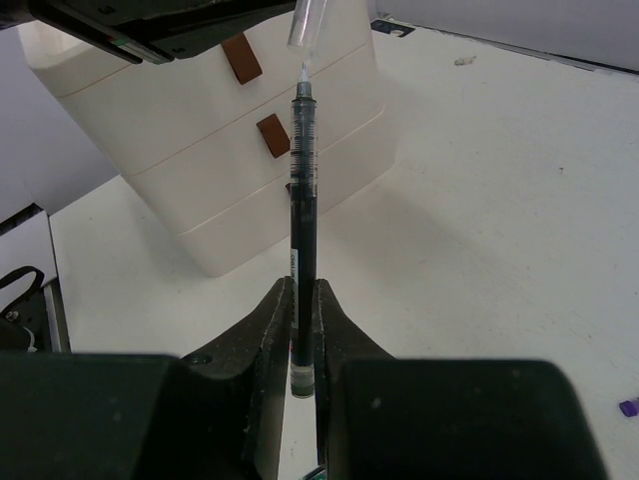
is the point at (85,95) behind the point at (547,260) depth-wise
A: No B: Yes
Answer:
A
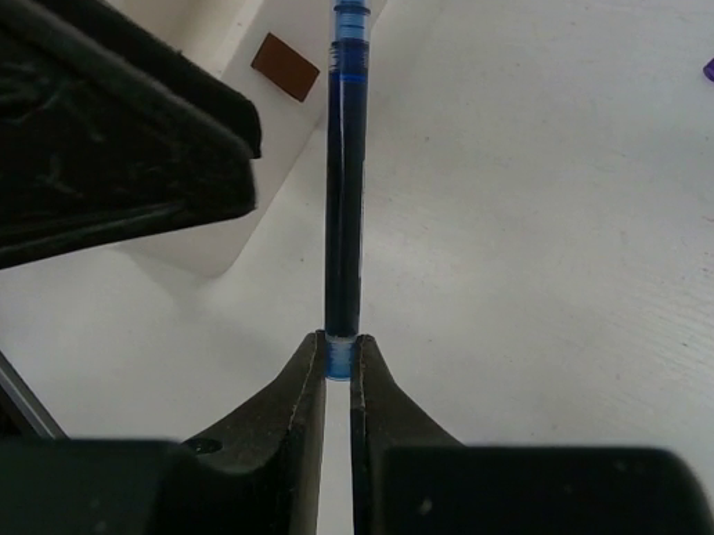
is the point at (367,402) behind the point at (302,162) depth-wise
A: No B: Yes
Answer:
A
